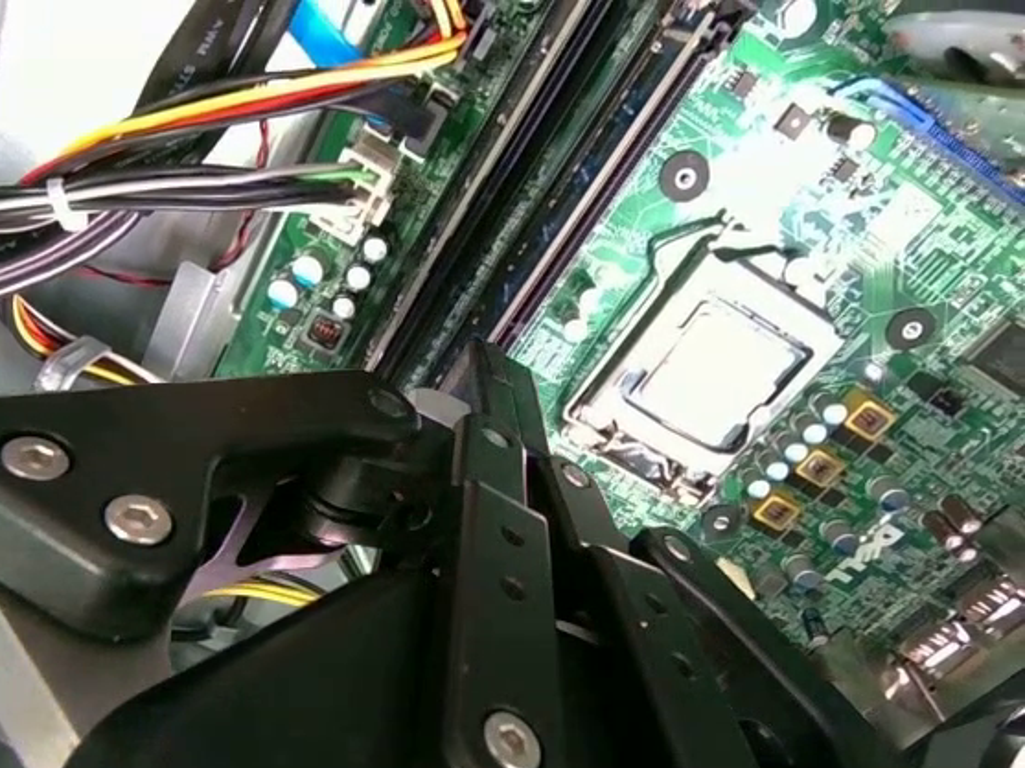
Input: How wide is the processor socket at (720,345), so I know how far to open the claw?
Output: Just about 50 mm.
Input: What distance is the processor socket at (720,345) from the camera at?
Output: Maybe 192 mm.
